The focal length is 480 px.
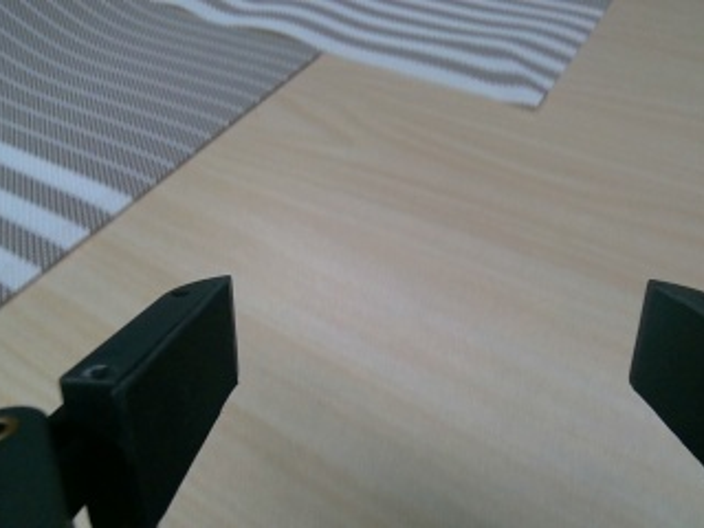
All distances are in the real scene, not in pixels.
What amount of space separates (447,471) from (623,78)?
24.8 cm

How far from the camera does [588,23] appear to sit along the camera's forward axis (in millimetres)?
311

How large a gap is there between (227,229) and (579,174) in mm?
158

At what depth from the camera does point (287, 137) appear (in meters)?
0.24

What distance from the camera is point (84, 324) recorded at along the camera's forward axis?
173mm

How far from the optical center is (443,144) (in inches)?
9.07

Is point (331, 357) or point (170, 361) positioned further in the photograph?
point (331, 357)

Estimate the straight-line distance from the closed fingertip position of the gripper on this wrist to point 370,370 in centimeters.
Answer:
5.4

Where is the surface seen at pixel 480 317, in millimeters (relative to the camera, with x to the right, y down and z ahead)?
(46, 19, 166)

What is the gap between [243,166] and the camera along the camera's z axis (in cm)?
22.5

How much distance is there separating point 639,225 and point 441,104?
0.12 m

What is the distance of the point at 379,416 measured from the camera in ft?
0.48

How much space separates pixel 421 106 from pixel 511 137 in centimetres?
5.1

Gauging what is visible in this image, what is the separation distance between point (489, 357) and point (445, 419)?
1.05 inches

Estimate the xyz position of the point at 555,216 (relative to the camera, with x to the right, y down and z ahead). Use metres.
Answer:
(0.086, -0.020, 0.195)

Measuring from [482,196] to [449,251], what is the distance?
0.04 m

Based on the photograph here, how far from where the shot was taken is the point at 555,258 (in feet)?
0.59

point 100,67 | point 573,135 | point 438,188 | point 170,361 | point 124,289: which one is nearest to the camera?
point 170,361

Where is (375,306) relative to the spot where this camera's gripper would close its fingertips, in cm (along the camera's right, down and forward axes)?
(-0.8, 0.9, 6.0)

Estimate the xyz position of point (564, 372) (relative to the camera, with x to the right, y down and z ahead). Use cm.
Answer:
(6.9, 3.6, 15.1)

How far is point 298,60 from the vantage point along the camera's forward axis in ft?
0.94

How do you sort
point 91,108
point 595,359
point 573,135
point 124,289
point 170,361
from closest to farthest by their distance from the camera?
point 170,361
point 595,359
point 124,289
point 573,135
point 91,108

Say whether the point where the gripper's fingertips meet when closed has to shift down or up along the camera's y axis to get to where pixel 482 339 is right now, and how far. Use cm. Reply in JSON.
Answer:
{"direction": "down", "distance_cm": 1.9}

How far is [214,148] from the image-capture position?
0.23m

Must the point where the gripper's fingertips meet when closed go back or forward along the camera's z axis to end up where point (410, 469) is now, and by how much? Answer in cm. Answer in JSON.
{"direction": "forward", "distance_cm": 2.4}

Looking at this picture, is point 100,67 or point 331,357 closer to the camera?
point 331,357

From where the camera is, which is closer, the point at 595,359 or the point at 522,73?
the point at 595,359
